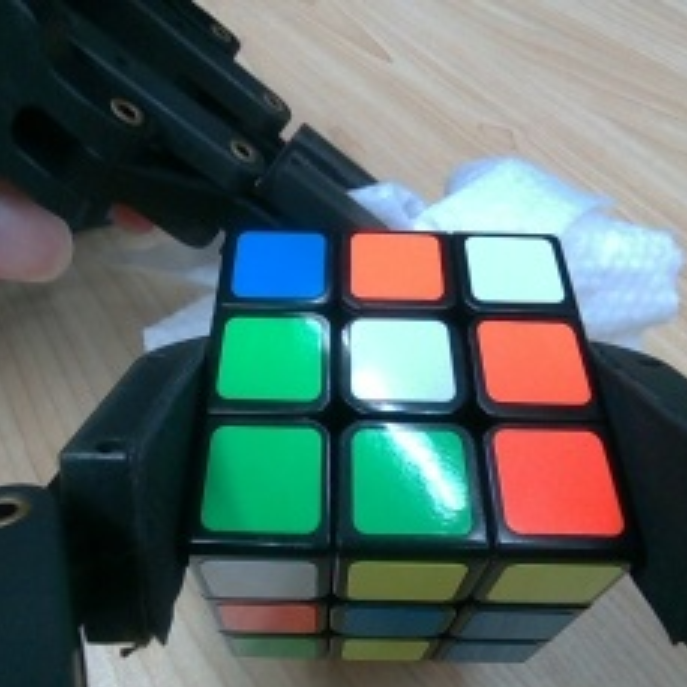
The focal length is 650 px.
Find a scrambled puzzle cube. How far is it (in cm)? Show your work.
Position in the image: (400, 397)
Endpoints: (201, 442), (609, 451)
Size in the image = sqrt((609 - 201)^2 + (451 - 442)^2) = 408 px
Physical size ≈ 4.8 cm
Distance = focal length * physical size / size in the image = 650 * 4.8 / 408 = 7.6 cm
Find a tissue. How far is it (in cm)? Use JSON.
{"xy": [580, 226], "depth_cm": 12.1}
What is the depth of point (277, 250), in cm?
9.5
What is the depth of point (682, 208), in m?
0.24
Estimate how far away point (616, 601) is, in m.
0.15
